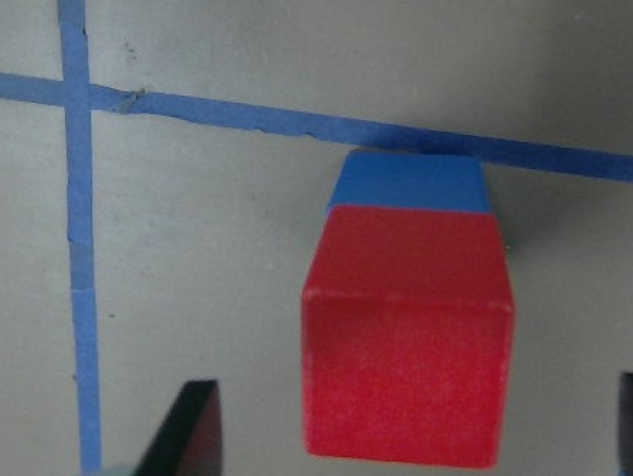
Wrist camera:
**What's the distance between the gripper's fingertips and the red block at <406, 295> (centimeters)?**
Looks like 2.5cm.

